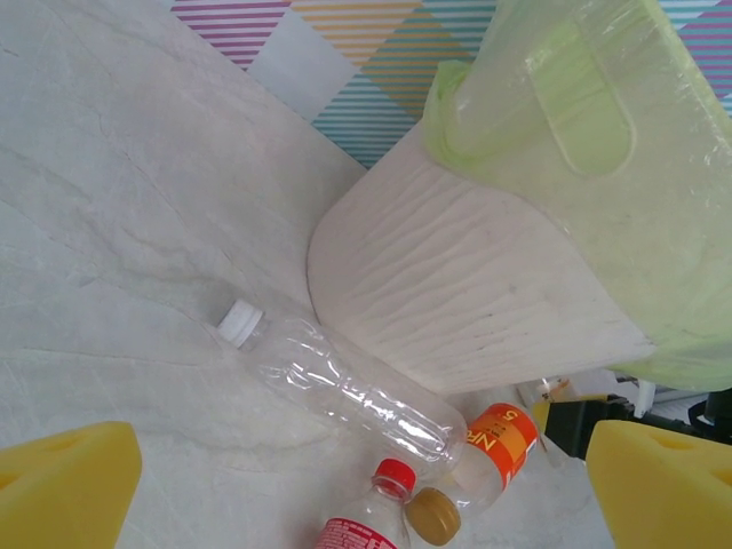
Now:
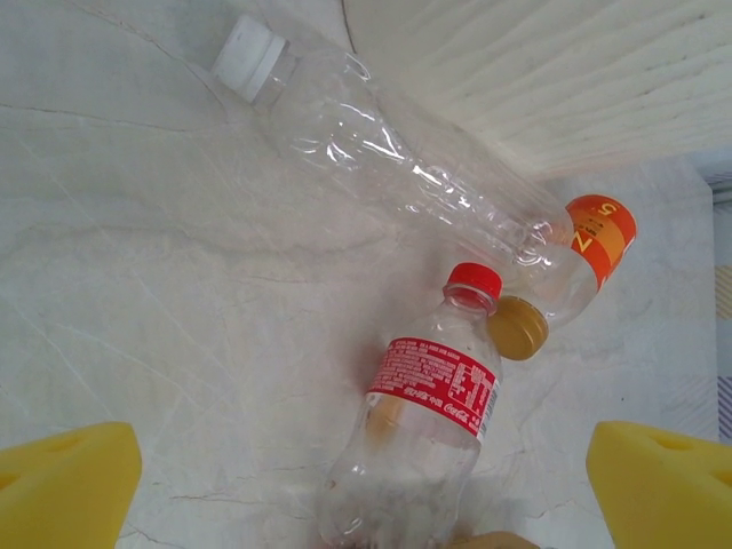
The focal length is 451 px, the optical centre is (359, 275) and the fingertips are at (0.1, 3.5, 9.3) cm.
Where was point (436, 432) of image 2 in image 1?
out of view
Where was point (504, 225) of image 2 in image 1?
[415, 432]
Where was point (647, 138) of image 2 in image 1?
[497, 373]
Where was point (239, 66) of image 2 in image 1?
[233, 329]
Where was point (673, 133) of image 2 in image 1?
[510, 370]
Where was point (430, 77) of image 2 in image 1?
[359, 328]
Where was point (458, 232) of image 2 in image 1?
[381, 436]
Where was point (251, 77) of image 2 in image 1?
[239, 334]
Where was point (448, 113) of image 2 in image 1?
[372, 350]
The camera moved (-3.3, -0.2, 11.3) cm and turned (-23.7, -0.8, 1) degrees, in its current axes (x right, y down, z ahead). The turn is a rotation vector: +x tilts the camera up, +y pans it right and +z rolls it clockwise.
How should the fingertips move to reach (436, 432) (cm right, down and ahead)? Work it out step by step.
Match in image 1: out of view, so can't triangulate
Estimated depth ≈ 20.0 cm
Right of the camera = (x − centre x) × depth / focal length = (436 − 359) × 20.0 / 451 = 3.4 cm
Down from the camera = (y − centre y) × depth / focal length = (432 − 275) × 20.0 / 451 = 7.0 cm
Offset = (right, down, depth) − fingertips = (3.4, 7.0, 20.0) − (0.1, 3.5, 9.3) = (3.3, 3.5, 10.7) cm
Between the fingers? no
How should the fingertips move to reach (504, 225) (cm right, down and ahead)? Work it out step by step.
Match in image 1: (415, 432)
Lens distortion: small
Without the rotation = (415, 432) rotated by (23.7, 0.8, -1) degrees = (419, 239)
Parallax in x = 419 − 504 = -85 px
Pixels from centre = 419 − 359 = 60 px
Depth = (focal length × move right − pixels from centre × move ahead) / parallax = (451 × (-3.3) − 60 × 11.3) / (-85) = (-1488.3 − 678) / (-85) = -2166.3 / (-85) = 25.5 cm
Right of the camera = (x − centre x) × depth / focal length = (504 − 359) × 25.5 / 451 = 8.2 cm
Down from the camera = (y − centre y) × depth / focal length = (225 − 275) × 25.5 / 451 = -2.8 cm
Offset = (right, down, depth) − fingertips = (8.2, -2.8, 25.5) − (0.1, 3.5, 9.3) = (8.1, -6.3, 16.2) cm
Between the fingers? no
